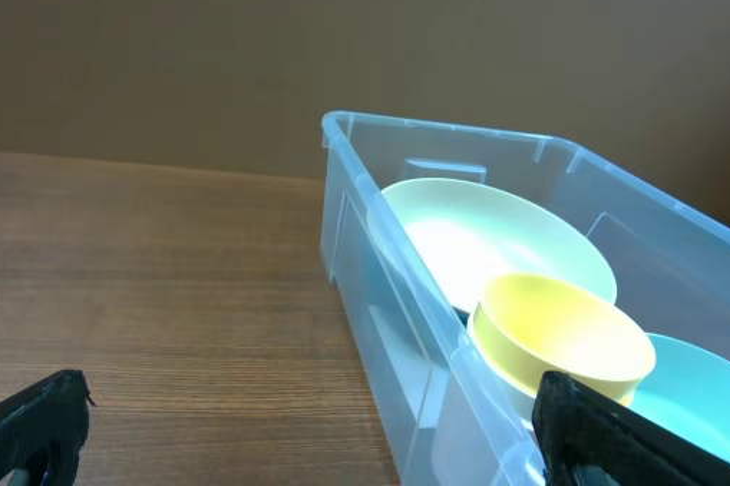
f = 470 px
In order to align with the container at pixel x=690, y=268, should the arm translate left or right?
Right.
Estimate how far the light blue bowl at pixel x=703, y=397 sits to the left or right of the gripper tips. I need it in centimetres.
Right: 26.0 centimetres.
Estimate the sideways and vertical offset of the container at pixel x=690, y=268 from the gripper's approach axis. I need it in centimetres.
Right: 29.0 centimetres, down: 11.1 centimetres.
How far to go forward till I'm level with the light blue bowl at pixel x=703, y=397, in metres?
Roughly 0.157 metres.
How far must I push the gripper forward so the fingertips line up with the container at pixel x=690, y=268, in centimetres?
Roughly 23.6 centimetres.
